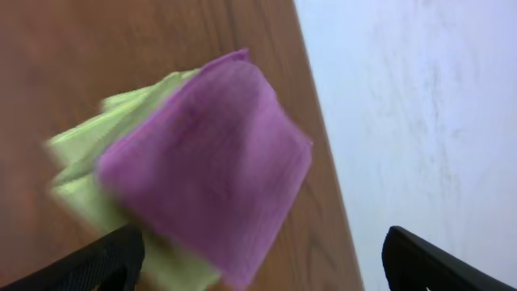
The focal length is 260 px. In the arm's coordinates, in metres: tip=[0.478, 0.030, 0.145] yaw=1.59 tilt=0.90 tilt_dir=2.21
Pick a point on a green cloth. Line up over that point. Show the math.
Green cloth: at (81, 158)
Spot straight below the gripper: (141, 199)
Error right in the picture ≈ -0.024 m
Error up in the picture ≈ 0.025 m
Picture right, in the arm's axes = (cos(yaw), sin(yaw)) = (cos(1.59), sin(1.59)) = (-0.019, 1.000)
Picture up, in the arm's axes = (-sin(yaw), cos(yaw)) = (-1.000, -0.019)
Move = error right × picture right + error up × picture up = -0.024 × (-0.019, 1.000) + 0.025 × (-1.000, -0.019) = (-0.025, -0.024) m
Goal = tip + move = (0.478, 0.030) + (-0.025, -0.024) = (0.453, 0.006) m
Length of the move = √((-0.025)² + (-0.024)²) = 0.035 m
Lined up already (within 0.02 m)? 0.035 ≥ 0.02, so no
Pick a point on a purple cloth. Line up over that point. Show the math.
Purple cloth: at (209, 153)
Spot straight below the gripper: (141, 199)
Error right in the picture ≈ 0.047 m
Error up in the picture ≈ 0.029 m
Picture right, in the arm's axes = (cos(yaw), sin(yaw)) = (cos(1.59), sin(1.59)) = (-0.019, 1.000)
Picture up, in the arm's axes = (-sin(yaw), cos(yaw)) = (-1.000, -0.019)
Move = error right × picture right + error up × picture up = 0.047 × (-0.019, 1.000) + 0.029 × (-1.000, -0.019) = (-0.030, 0.046) m
Goal = tip + move = (0.478, 0.030) + (-0.030, 0.046) = (0.448, 0.076) m
Length of the move = √((-0.030)² + 0.046²) = 0.055 m
Lined up already (within 0.02 m)? 0.055 ≥ 0.02, so no
